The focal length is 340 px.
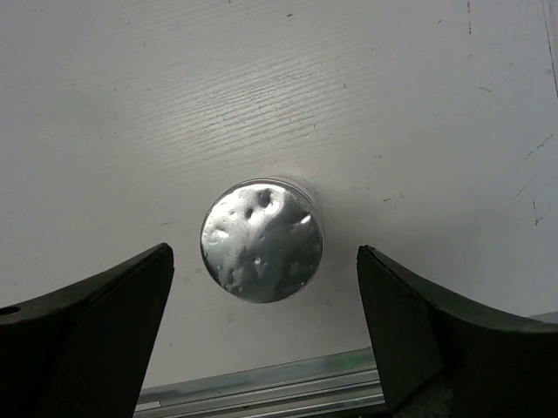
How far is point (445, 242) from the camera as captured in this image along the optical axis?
0.293 meters

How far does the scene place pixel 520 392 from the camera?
5.4 centimetres

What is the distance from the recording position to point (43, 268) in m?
0.330

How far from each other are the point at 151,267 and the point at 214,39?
0.234 m

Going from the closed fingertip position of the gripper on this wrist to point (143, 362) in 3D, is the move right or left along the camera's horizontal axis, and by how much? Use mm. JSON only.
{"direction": "left", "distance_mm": 41}

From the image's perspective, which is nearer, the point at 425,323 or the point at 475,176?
the point at 425,323

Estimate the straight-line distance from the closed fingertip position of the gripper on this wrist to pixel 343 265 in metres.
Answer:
0.169

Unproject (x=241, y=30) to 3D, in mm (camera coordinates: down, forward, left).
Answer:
(-154, 284, 32)

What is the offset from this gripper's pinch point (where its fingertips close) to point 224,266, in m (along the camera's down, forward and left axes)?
(0.007, 0.007, 0.019)

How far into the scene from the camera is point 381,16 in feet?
0.894

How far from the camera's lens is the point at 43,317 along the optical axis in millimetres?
70

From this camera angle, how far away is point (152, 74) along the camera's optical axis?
295 mm

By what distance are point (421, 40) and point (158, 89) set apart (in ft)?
0.735

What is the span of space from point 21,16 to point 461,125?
391 mm

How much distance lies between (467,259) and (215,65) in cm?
27.3

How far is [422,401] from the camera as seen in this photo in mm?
83

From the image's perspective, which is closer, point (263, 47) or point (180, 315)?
point (263, 47)

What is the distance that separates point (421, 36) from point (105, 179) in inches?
11.76

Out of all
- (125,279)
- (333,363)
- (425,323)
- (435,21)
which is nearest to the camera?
(425,323)

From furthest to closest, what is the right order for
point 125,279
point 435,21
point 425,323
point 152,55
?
point 152,55
point 435,21
point 125,279
point 425,323

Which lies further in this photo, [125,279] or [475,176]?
[475,176]

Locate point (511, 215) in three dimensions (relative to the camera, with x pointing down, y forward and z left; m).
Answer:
(0.001, 0.285, -0.195)

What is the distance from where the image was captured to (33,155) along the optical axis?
31.5cm

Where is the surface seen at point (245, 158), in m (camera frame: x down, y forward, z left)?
(-0.049, 0.298, 0.030)

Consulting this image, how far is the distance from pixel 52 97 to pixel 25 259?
0.158m

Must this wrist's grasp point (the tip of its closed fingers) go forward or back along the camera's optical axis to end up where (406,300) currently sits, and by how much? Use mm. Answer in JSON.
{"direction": "back", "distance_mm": 57}

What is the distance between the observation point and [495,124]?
0.276 m
